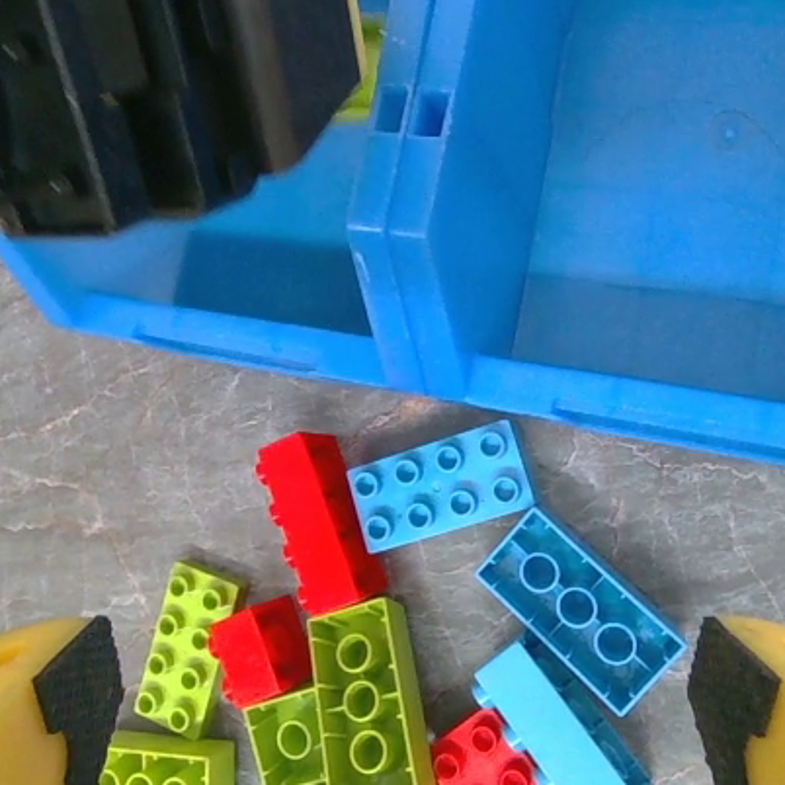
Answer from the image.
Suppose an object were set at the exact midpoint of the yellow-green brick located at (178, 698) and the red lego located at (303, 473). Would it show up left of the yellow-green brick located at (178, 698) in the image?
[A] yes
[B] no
[B] no
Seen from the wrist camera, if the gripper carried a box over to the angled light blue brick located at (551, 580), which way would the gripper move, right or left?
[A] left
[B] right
[B] right
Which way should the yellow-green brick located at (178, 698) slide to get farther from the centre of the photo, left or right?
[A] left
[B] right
[A] left
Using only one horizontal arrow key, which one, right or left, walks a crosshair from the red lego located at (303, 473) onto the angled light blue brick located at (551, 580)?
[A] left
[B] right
[B] right
